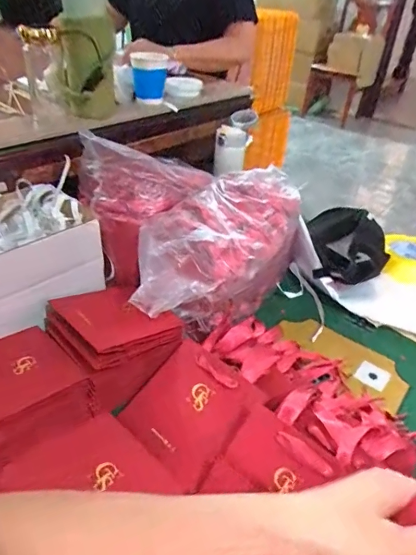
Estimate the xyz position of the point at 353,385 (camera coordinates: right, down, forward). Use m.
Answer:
(0.208, 0.154, 0.594)

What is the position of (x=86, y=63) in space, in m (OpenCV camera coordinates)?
(-0.167, -0.295, 0.575)

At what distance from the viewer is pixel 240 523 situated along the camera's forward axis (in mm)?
282

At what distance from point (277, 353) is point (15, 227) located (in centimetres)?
43.7

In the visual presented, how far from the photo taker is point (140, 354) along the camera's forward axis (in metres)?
0.548

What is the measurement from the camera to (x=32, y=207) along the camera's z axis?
0.626 metres

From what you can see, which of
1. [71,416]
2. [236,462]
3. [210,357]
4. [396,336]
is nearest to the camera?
[236,462]

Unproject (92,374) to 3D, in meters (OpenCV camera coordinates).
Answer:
(-0.144, 0.121, 0.520)

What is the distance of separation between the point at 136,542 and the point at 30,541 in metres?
0.071

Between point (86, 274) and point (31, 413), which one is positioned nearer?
point (31, 413)

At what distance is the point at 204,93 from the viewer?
2.976 feet

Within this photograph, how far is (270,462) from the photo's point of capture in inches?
16.80

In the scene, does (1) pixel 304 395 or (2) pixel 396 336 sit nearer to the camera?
(1) pixel 304 395

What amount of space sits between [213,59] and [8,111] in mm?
578

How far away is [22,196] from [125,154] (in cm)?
17.5

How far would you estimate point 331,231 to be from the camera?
0.841 meters

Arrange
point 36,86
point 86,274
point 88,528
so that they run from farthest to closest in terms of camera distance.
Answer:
point 36,86 → point 86,274 → point 88,528

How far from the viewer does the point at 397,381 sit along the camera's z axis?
0.611 m

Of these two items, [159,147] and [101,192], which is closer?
[101,192]

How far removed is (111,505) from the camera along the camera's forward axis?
0.290 meters

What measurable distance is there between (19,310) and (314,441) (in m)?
0.428

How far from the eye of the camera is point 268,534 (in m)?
0.280

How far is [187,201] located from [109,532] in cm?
46.9
